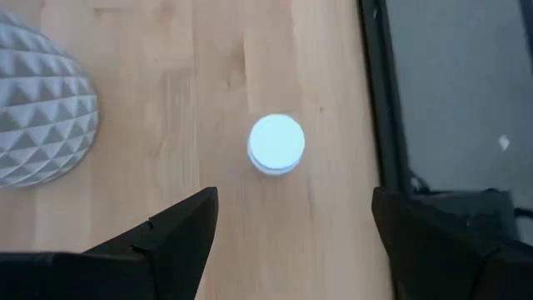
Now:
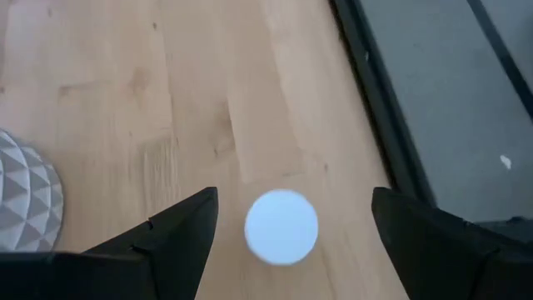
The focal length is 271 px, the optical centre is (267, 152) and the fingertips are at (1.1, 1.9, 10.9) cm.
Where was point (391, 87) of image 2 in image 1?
[390, 45]
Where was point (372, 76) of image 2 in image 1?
[376, 33]
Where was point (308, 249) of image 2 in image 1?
[294, 161]
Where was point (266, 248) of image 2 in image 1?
[262, 155]
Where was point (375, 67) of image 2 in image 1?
[380, 23]
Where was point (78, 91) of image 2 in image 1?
[111, 13]
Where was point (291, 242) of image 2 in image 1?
[281, 153]
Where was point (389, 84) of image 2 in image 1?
[389, 42]
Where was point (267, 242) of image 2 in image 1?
[264, 151]
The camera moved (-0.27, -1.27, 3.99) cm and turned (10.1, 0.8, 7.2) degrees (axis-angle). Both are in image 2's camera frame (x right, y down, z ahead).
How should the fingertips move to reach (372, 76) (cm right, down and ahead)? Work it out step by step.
In image 1: (376, 33)
Lens distortion: small
Without the rotation = (376, 33) rotated by (-10.1, -0.8, -7.2) degrees = (353, 75)
Disparity in x = 353 - 372 = -19 px
Pixels from centre = 353 - 267 = 86 px
Depth = (focal length * move right - pixels from centre * move ahead) / disparity = (271 * (-0.27) - 86 * 3.99) / (-19) = (-73.17 - 343.14) / (-19) = -416.31 / (-19) = 21.9 cm
Right of the camera = (x - centre x) * depth / focal length = (372 - 267) * 21.9 / 271 = 8.5 cm
Down from the camera = (y - centre y) * depth / focal length = (76 - 152) * 21.9 / 271 = -6.1 cm
From the fingertips = (right, down, depth) - fingertips = (8.5, -6.1, 21.9) - (1.1, 1.9, 10.9) = (7.4, -8.0, 11.0) cm
Is that point where the fingertips would close? no
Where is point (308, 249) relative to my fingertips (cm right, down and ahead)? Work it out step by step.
In image 1: (294, 161)
Lens distortion: small
Without the rotation = (294, 161) rotated by (-10.1, -0.8, -7.2) degrees = (295, 206)
Disparity in y = 206 - 249 = -43 px
Pixels from centre = 206 - 152 = 54 px
Depth = (focal length * move down - pixels from centre * move ahead) / disparity = (271 * (-1.27) - 54 * 3.99) / (-43) = (-344.17 - 215.46) / (-43) = -559.63 / (-43) = 13.0 cm
Right of the camera = (x - centre x) * depth / focal length = (308 - 267) * 13.0 / 271 = 2.0 cm
Down from the camera = (y - centre y) * depth / focal length = (249 - 152) * 13.0 / 271 = 4.7 cm
From the fingertips = (right, down, depth) - fingertips = (2.0, 4.7, 13.0) - (1.1, 1.9, 10.9) = (0.9, 2.8, 2.1) cm
Is that point where the fingertips would close? no
